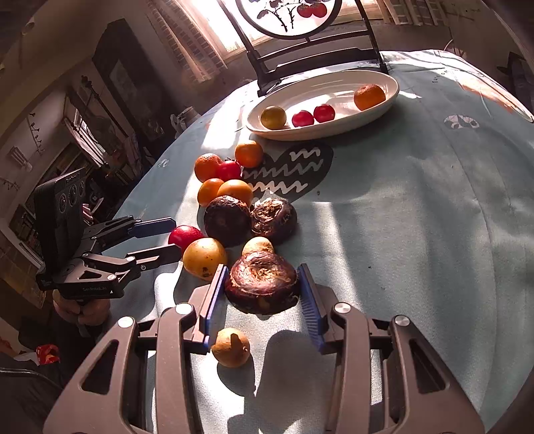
Reading across the image the way English is read, which one comes earlier, the tangerine seen at (206, 165) or the small red fruit seen at (303, 118)?
the tangerine
Which way could the tangerine seen at (206, 165) slide in the image and risk hitting the small red fruit seen at (303, 118), left or right?
right
